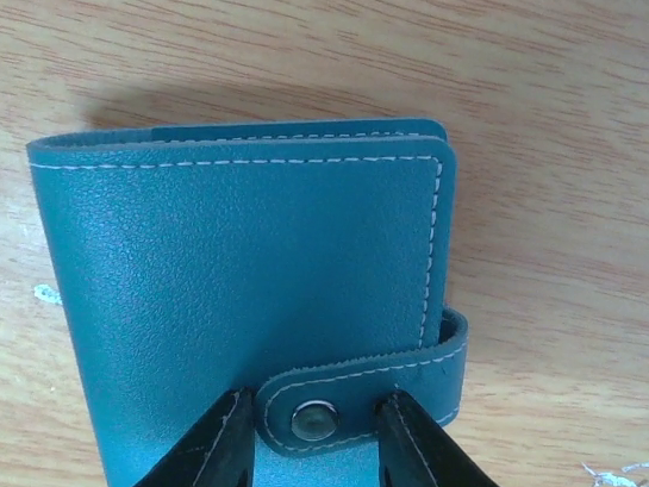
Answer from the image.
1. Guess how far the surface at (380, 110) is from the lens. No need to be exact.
9 centimeters.
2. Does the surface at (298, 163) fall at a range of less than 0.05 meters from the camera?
No.
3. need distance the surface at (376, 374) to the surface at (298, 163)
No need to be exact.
4 centimeters.
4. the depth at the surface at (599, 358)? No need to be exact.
12 centimeters.
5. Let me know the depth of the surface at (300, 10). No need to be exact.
9 centimeters.
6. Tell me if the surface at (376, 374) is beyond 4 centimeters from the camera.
Yes.
